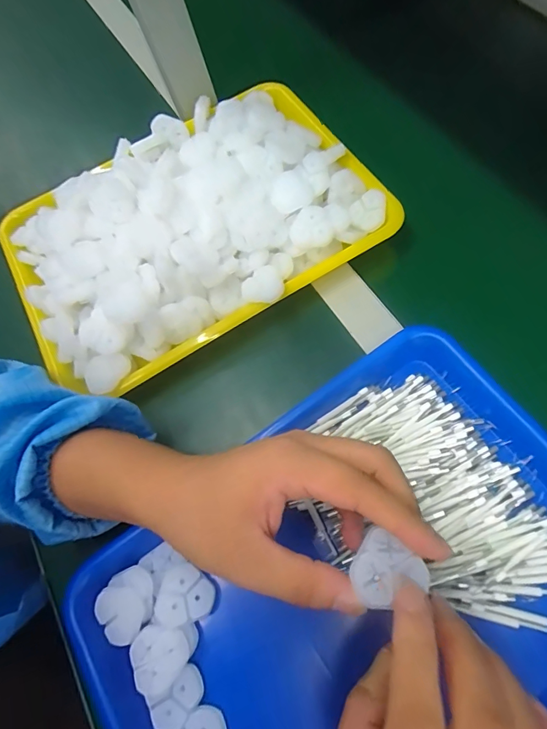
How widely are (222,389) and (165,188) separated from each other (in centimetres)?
18.2

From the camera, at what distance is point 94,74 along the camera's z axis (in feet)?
2.382

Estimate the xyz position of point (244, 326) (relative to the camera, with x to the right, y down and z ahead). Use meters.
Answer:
(-0.023, -0.033, 0.362)

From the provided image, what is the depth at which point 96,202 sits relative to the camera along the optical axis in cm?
37.8

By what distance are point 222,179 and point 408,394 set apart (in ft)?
0.800

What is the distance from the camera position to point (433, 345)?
12.43 inches

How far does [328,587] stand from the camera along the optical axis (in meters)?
0.196

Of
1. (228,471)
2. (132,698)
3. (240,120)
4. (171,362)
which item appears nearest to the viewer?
(228,471)

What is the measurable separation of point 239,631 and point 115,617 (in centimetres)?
8.3

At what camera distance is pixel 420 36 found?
80.5 centimetres

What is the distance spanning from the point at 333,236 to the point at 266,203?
0.065 m

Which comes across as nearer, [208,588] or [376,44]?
[208,588]

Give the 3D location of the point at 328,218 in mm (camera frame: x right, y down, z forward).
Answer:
(49, -127, 361)

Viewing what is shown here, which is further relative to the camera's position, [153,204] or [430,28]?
[430,28]

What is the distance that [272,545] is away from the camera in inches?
8.29

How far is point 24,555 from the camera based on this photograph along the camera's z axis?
0.331 meters

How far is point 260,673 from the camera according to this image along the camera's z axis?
288 mm

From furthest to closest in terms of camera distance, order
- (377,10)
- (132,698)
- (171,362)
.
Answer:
(377,10) > (171,362) > (132,698)

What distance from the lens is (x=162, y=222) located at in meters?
0.367

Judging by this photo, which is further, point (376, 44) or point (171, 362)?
point (376, 44)

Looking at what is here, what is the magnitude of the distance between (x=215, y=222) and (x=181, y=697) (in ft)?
1.117

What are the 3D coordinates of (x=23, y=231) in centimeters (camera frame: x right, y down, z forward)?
(-23.4, -12.7, 42.3)

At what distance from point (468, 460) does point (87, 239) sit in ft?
1.161
